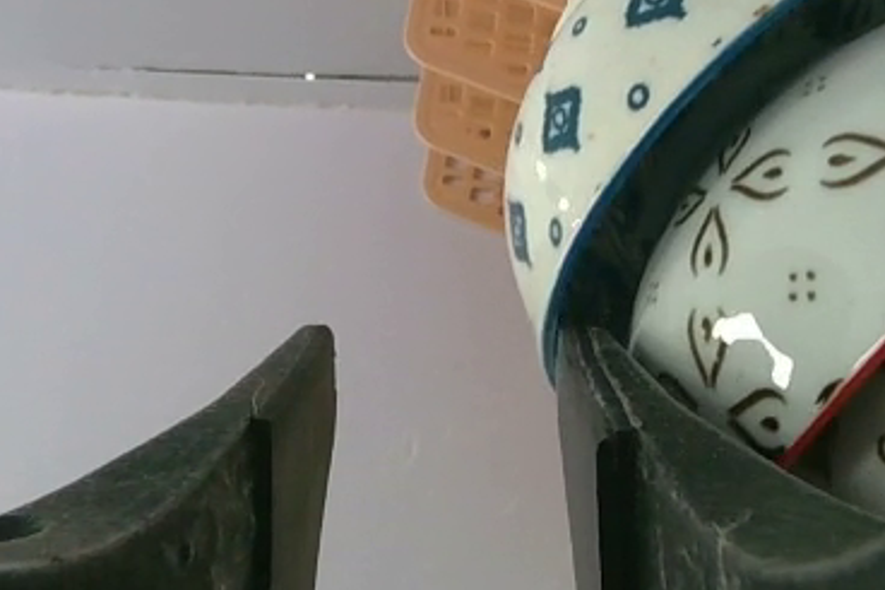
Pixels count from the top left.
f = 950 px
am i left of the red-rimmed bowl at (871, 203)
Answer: Yes
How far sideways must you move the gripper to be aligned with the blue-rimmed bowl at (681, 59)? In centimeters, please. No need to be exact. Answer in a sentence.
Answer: I need to move sideways to line up with the blue-rimmed bowl at (681, 59), and the move is 3 centimeters right.
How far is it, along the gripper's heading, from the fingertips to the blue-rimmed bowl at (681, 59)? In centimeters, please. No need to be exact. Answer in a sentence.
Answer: Ignoring sideways offset, the blue-rimmed bowl at (681, 59) is ahead of the fingertips along the gripper's axis by 2 centimeters.
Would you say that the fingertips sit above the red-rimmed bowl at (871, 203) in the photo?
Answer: No.
